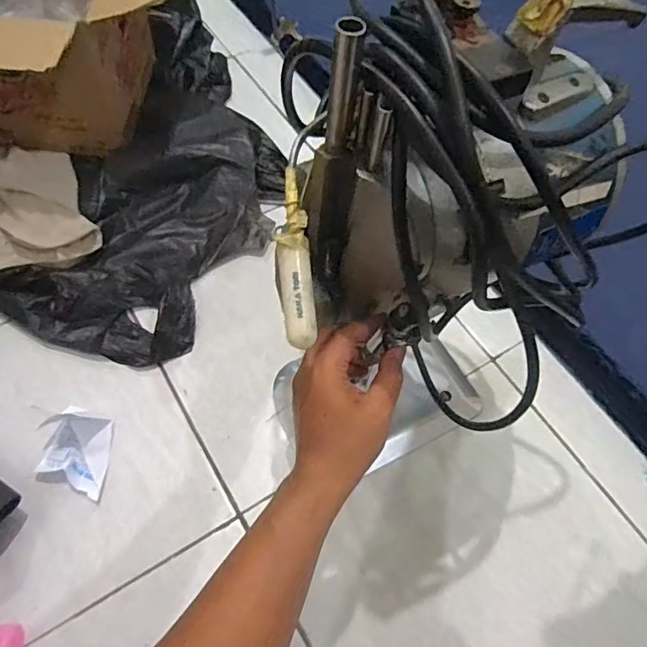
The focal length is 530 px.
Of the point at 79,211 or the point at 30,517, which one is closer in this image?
the point at 30,517

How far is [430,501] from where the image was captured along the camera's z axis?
647mm

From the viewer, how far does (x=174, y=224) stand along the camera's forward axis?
33.11 inches

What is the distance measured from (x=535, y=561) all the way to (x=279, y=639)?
40.5 cm

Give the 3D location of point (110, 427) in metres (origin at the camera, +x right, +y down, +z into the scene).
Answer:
(-0.266, 0.132, 0.669)

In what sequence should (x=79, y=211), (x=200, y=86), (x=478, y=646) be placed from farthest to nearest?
(x=200, y=86), (x=79, y=211), (x=478, y=646)

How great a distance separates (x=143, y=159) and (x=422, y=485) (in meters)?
0.641

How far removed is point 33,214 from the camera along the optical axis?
2.582ft

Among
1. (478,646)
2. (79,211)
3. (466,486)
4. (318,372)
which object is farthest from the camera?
(79,211)

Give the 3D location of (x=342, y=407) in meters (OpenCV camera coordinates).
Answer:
(0.015, 0.061, 0.384)

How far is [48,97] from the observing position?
82.5 centimetres

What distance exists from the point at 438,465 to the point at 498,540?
10.9 cm

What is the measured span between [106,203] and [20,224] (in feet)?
0.402

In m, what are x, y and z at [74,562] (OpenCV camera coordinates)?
(-0.276, 0.267, 0.591)

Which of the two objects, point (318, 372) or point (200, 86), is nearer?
point (318, 372)

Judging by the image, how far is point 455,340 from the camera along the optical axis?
2.505 ft

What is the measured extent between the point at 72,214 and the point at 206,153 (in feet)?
0.723

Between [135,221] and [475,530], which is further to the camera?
[135,221]

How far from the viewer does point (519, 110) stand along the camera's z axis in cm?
32.8

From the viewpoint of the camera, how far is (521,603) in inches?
23.38

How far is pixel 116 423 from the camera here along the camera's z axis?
67.6 cm

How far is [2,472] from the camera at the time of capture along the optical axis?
0.630 m

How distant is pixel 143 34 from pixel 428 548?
3.175ft
